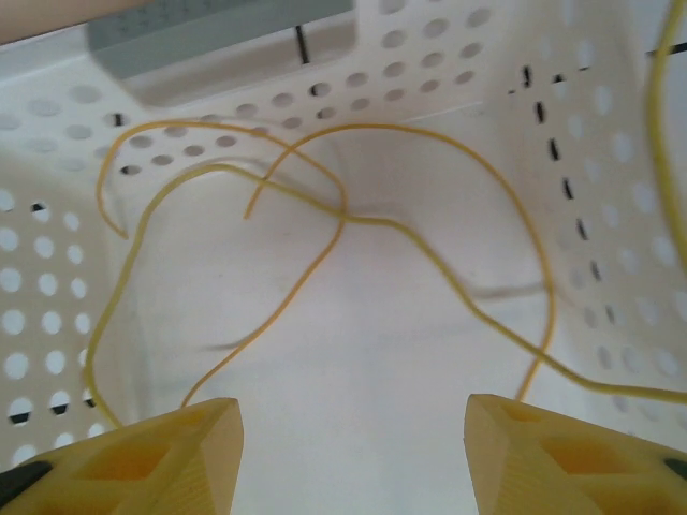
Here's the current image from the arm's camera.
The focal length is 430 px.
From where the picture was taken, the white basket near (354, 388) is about 18 centimeters away.
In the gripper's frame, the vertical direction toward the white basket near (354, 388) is down.
